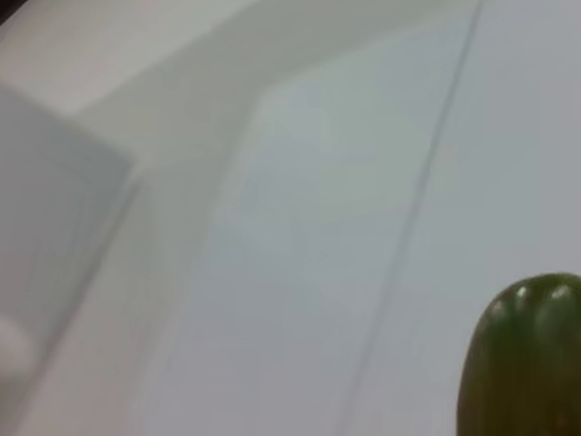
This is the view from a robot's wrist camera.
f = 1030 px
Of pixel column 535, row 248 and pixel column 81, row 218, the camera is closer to pixel column 535, row 248.
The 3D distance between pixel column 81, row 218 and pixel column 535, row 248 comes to 87 centimeters.
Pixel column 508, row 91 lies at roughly 70 centimeters from the camera.
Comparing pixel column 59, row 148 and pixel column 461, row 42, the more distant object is pixel column 59, row 148.
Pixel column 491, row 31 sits 75 centimeters from the camera.
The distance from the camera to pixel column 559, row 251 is 61 centimeters.
